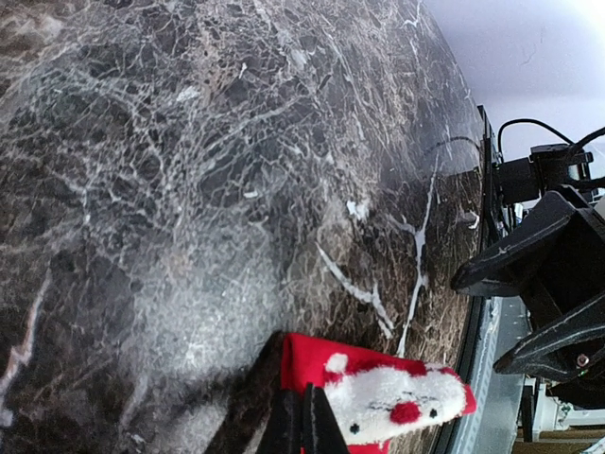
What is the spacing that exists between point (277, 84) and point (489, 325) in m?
0.319

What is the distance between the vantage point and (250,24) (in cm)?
12.2

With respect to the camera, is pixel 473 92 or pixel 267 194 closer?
pixel 267 194

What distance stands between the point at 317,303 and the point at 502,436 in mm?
509

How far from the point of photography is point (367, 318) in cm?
14.6

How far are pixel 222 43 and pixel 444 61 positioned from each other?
0.380 m

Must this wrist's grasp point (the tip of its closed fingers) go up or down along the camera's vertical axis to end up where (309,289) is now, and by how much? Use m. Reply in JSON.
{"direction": "up", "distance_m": 0.028}

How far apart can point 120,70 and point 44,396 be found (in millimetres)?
92

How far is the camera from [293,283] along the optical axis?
0.117m

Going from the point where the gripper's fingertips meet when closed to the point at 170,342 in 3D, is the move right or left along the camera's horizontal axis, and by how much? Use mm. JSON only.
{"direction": "left", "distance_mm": 36}

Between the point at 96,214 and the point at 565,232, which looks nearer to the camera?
the point at 96,214

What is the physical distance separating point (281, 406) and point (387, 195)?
0.433ft

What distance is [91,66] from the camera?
2.90 inches

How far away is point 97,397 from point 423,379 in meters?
0.111

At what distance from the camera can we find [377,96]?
19.1 cm

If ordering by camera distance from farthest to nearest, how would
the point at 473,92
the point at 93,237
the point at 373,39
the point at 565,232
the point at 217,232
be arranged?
1. the point at 473,92
2. the point at 373,39
3. the point at 565,232
4. the point at 217,232
5. the point at 93,237

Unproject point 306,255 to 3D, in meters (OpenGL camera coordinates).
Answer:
(0.005, -0.011, -0.124)

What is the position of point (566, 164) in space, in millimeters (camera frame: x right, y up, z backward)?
(338, 80, -300)

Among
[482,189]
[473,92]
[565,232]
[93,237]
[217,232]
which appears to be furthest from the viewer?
[473,92]

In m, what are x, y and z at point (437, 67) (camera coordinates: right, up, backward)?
(0.169, 0.190, -0.328)

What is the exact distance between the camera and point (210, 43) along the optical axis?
0.346ft

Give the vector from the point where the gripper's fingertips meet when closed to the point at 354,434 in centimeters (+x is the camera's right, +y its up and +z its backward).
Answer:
(1.7, -1.6, 0.0)

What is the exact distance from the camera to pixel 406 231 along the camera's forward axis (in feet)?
0.615

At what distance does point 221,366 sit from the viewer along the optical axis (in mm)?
91

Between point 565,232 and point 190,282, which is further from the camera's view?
point 565,232

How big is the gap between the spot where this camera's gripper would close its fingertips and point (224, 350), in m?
0.028

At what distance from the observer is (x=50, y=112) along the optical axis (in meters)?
0.065
